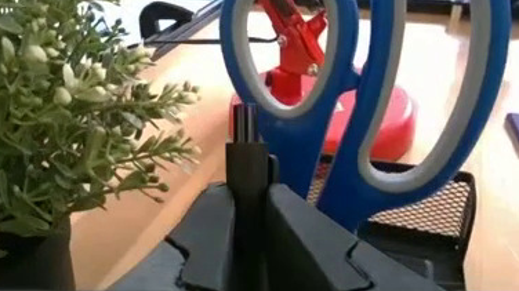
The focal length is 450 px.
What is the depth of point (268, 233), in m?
0.098
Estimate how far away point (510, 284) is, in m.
0.228
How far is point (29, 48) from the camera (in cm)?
12.8
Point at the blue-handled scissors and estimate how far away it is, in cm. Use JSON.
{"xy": [363, 191], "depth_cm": 12.5}
